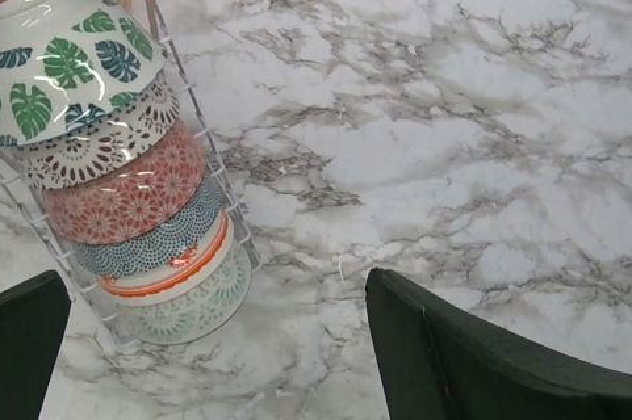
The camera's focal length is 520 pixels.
[request] I need the approach-axis distance from the fingertips to the red flower-patterned bowl near x=124, y=204. Give it in cm. A rough figure will do. Say it as you would aloud.
[reply] twelve centimetres
[request] Which way must you shift to be aligned with the red flower-patterned bowl near x=124, y=204: left or right?
[reply] left
